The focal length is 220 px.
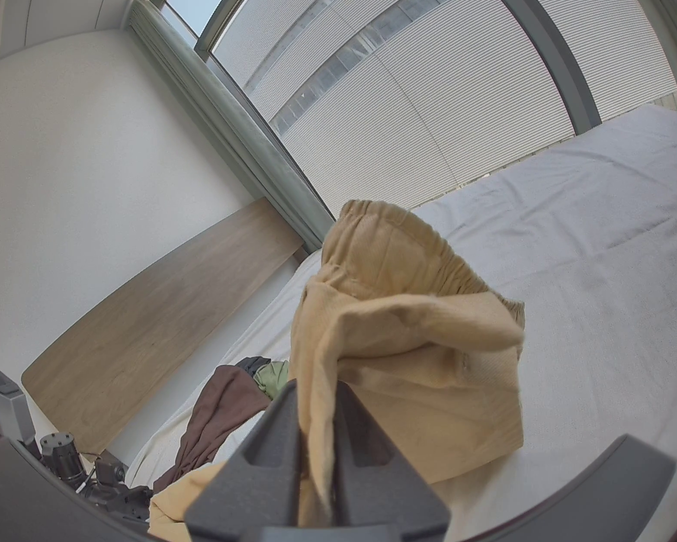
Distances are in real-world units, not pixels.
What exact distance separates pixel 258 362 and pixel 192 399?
35.4 cm

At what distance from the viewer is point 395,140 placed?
3.188ft

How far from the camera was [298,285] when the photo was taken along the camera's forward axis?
1.023 metres

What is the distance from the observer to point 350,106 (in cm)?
95.8

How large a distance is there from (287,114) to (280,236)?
0.724 meters

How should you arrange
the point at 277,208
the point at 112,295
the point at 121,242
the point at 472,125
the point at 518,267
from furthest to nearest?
1. the point at 277,208
2. the point at 472,125
3. the point at 121,242
4. the point at 112,295
5. the point at 518,267

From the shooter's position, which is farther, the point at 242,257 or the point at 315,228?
the point at 315,228

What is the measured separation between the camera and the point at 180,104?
3.393ft

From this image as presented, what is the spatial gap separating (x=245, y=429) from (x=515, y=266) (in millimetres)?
587

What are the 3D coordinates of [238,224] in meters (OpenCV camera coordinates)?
(-0.541, -0.254, 1.122)

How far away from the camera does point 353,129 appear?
1.020m

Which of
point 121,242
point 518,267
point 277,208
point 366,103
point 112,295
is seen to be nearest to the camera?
point 518,267

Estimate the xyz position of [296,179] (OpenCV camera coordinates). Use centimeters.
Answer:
(-22.7, -50.8, 116.7)

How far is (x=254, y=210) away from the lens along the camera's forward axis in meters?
1.223

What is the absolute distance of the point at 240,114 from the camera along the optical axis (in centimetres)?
99.7

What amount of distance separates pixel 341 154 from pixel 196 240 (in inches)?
34.19

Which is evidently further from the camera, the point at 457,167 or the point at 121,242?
the point at 457,167

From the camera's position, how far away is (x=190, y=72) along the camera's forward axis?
0.863 metres

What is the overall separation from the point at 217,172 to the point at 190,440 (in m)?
1.328

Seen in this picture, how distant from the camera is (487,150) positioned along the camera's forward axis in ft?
2.679

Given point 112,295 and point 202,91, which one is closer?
point 112,295

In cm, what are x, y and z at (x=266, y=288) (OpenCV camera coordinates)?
(-38.8, 9.4, 117.4)

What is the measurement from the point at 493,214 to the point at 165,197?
134.6cm
